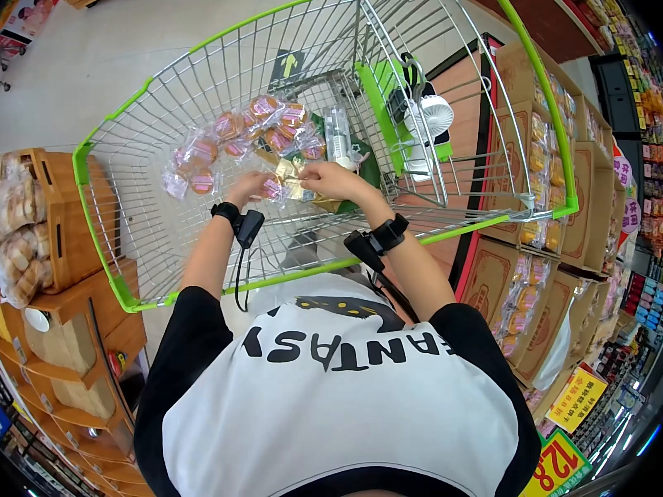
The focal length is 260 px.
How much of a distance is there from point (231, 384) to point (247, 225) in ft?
1.05

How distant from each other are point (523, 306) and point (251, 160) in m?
0.95

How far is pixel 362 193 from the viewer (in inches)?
13.45

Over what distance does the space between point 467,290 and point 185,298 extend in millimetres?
711

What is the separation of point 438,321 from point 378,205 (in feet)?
0.60

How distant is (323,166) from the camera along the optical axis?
0.38 metres

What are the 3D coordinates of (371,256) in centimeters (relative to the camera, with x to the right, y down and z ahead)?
(6.0, 1.2, 37.9)

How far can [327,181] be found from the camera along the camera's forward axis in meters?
0.36

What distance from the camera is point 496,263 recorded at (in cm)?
57.5

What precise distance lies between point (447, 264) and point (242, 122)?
28.65 inches

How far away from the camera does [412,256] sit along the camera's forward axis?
13.44 inches

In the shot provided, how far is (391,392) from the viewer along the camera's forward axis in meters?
0.18

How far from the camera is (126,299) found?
0.42 m

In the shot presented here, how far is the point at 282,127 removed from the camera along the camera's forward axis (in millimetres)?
664

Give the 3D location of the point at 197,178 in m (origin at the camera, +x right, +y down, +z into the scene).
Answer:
(-0.396, -0.204, 0.659)

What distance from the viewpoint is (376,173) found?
77.4 cm

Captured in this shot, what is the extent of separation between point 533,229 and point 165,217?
1076 millimetres

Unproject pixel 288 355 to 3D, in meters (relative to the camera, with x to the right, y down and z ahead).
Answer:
(-0.036, 0.093, 0.204)
